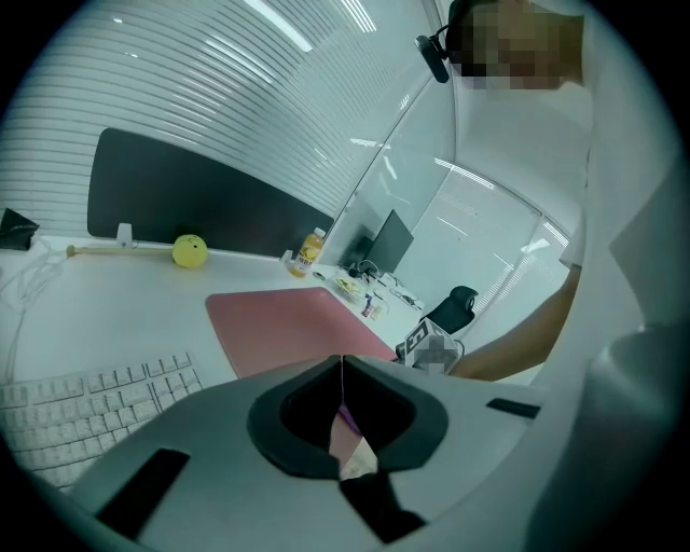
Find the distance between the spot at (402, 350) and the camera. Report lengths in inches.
10.3 inches.
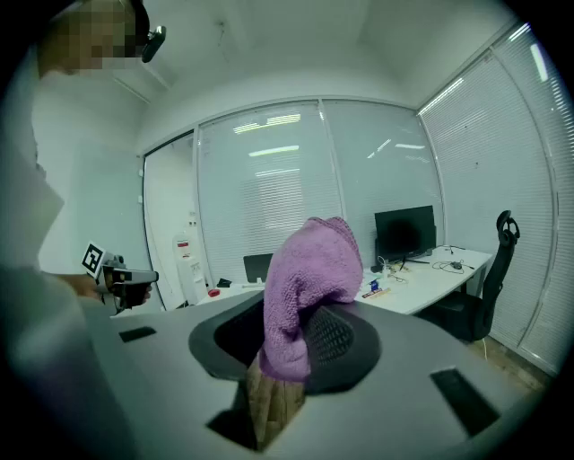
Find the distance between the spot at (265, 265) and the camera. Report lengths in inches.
41.4 inches.
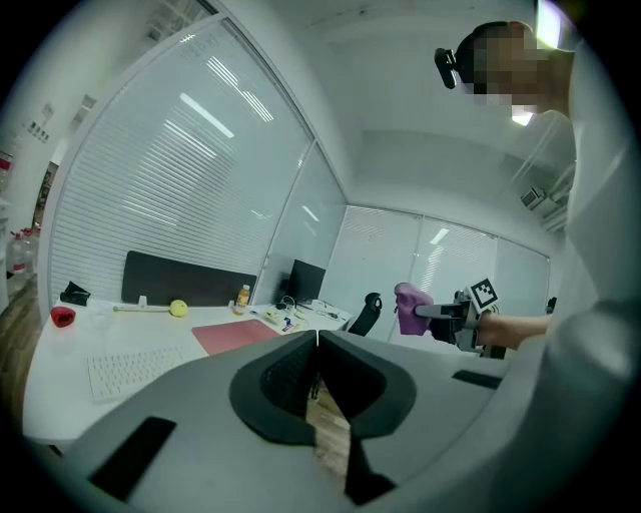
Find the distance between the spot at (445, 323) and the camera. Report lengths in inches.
10.9 inches.
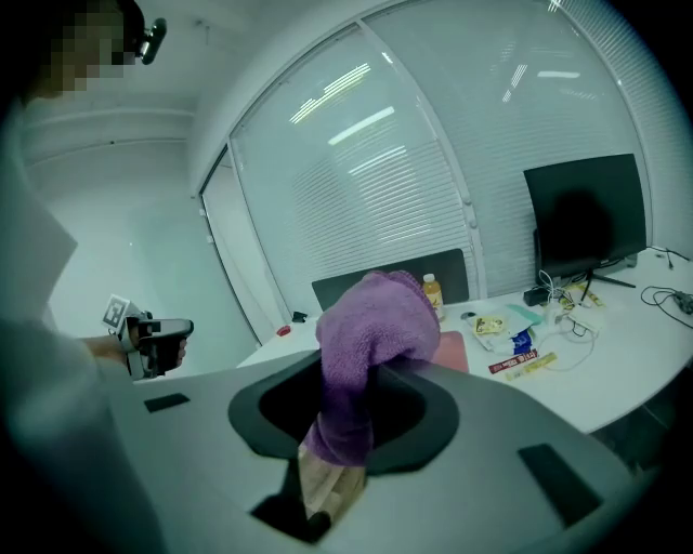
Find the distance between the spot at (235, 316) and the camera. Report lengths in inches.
65.3 inches.
